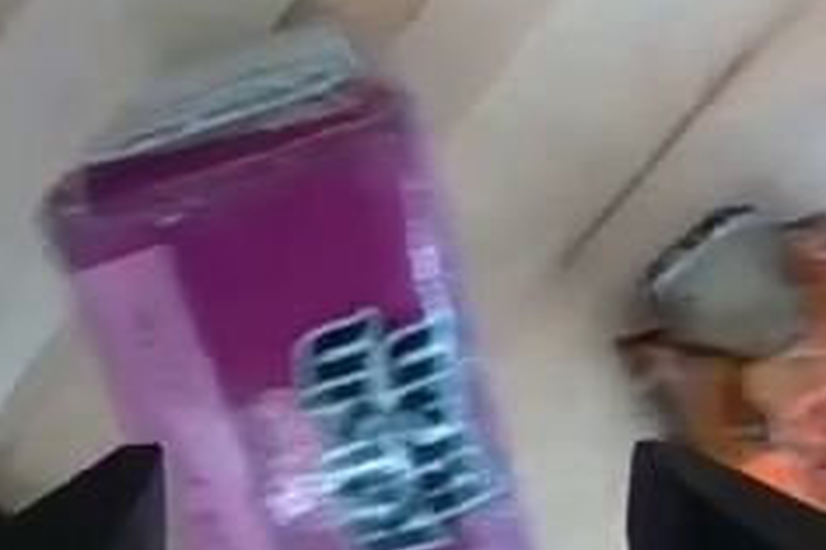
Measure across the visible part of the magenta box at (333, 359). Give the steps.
True size ≈ 3.9 cm
Edges: (127, 431), (464, 314)
Size in the image = sqrt((464 - 127)^2 + (431 - 314)^2) = 357 px
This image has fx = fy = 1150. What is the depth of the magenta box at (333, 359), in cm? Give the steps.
Depth = focal length * true size / size in the image = 1150 * 3.9 / 357 = 12.6 cm
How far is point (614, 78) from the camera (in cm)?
24.0
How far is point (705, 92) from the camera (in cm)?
24.1
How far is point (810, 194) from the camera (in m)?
0.250
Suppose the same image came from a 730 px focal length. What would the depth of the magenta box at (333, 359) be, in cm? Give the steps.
Depth = focal length * true size / size in the image = 730 * 3.9 / 357 = 8.0 cm
